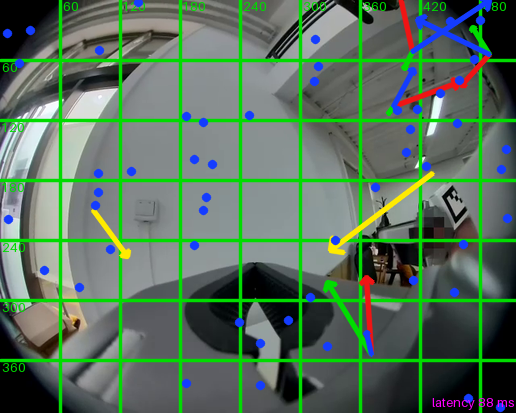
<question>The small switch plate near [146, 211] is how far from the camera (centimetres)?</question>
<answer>The camera is 34.9 centimeters from the small switch plate near [146, 211].</answer>
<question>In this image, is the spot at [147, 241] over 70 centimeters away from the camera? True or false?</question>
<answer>false</answer>
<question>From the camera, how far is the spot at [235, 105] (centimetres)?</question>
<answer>I'd estimate 65.3 centimeters.</answer>
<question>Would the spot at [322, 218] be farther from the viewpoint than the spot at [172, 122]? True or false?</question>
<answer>true</answer>
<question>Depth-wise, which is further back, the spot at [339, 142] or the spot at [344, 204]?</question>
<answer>The spot at [339, 142].</answer>
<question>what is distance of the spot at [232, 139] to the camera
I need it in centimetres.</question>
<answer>Estimated at 60.3 centimeters.</answer>
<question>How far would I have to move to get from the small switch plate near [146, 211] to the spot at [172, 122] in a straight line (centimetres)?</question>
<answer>About 42.6 centimeters apart.</answer>
